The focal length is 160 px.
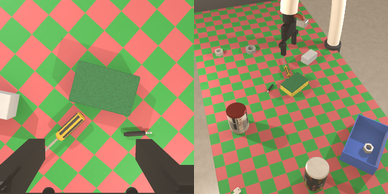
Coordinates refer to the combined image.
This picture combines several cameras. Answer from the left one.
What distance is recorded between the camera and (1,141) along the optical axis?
0.298 metres

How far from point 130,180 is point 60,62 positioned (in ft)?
0.899

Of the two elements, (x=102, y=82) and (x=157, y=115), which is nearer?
(x=102, y=82)

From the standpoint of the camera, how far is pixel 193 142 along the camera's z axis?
1.058ft

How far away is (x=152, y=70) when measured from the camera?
30.9 cm

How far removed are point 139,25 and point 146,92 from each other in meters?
0.128

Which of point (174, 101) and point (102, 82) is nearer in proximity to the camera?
point (102, 82)

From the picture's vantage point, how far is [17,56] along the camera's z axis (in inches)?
11.47

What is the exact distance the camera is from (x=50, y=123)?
11.89 inches

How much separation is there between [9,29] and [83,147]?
26.6 centimetres

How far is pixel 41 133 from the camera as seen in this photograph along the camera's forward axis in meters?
0.302

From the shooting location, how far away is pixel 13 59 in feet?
0.955

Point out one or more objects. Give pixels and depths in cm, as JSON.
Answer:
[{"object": "plug", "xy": [136, 133], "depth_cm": 30.5}, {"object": "sponge", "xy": [104, 88], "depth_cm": 27.2}, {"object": "screwdriver", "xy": [68, 128], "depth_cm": 28.5}]

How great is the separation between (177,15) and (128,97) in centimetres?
19.0

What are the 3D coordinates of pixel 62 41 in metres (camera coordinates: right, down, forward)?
(-0.067, -0.106, 0.295)

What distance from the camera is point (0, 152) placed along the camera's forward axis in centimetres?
29.9

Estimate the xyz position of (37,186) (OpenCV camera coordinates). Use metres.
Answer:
(-0.120, 0.179, 0.307)
